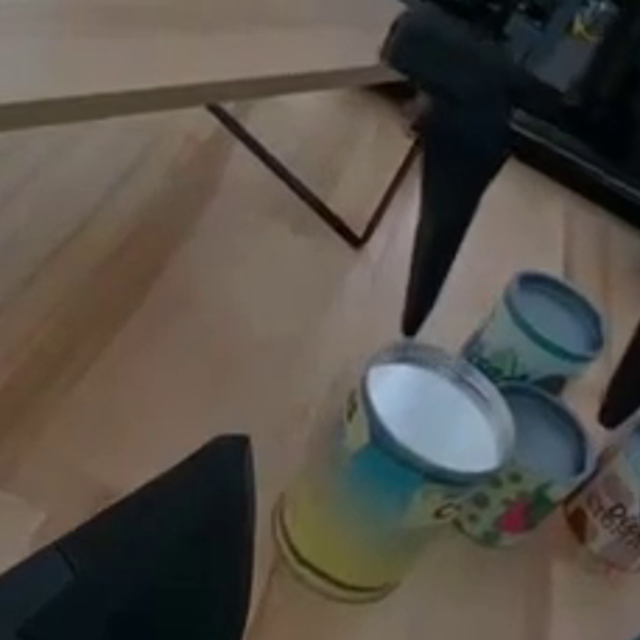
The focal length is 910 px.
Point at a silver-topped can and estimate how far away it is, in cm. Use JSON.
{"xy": [501, 510], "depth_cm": 44.3}
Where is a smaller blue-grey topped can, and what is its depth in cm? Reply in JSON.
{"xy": [537, 339], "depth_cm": 46.5}
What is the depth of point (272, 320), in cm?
51.0
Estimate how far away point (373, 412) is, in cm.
34.7
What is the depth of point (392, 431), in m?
0.343
